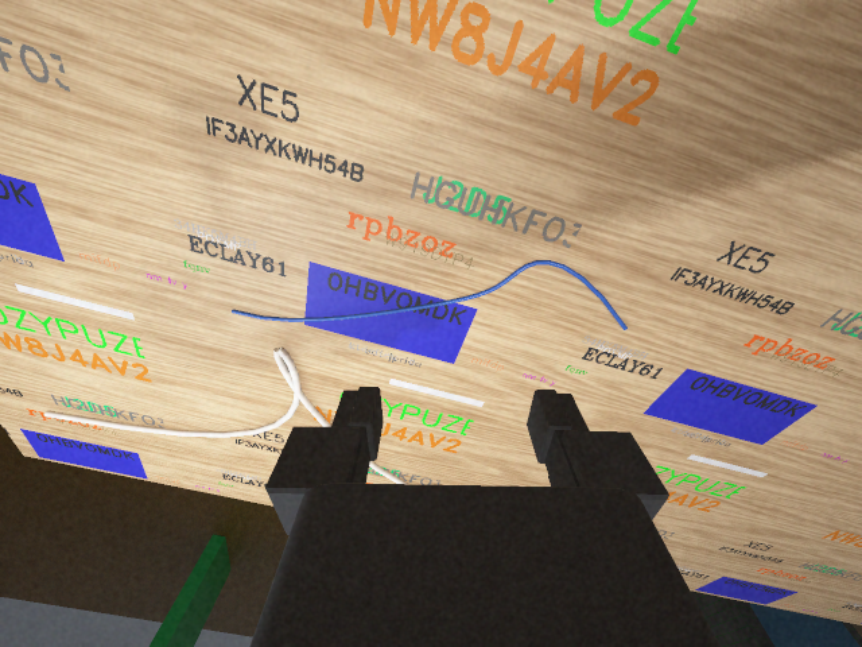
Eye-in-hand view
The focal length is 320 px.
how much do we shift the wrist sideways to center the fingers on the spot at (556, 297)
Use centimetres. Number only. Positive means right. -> 7.4
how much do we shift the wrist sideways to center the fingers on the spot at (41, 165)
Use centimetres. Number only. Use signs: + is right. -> -24.2
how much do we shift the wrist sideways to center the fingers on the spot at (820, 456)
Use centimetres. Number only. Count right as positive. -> 33.8
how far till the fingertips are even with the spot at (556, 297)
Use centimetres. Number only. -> 10.2
